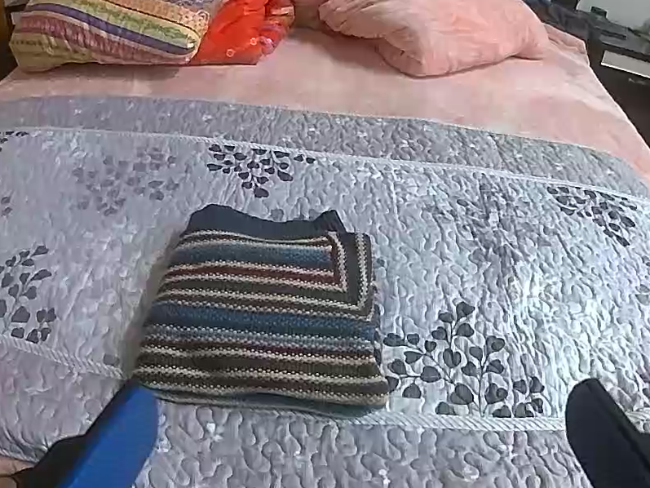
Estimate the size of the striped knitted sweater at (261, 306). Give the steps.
Physical size ≈ 25.1 cm
Edges: (154, 297), (375, 316)
Size in pixels = √((375 - 154)² + (316 - 297)²) = 222 px
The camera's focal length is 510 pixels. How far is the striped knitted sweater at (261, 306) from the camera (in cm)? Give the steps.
Distance = focal length × physical size / size in pixels = 510 × 25.1 / 222 = 57.7 cm
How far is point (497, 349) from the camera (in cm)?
56.3
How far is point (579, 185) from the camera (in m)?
0.852
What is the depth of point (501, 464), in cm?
44.8
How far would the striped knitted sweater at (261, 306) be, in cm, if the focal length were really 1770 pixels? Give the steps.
Distance = focal length × physical size / size in pixels = 1770 × 25.1 / 222 = 200.1 cm
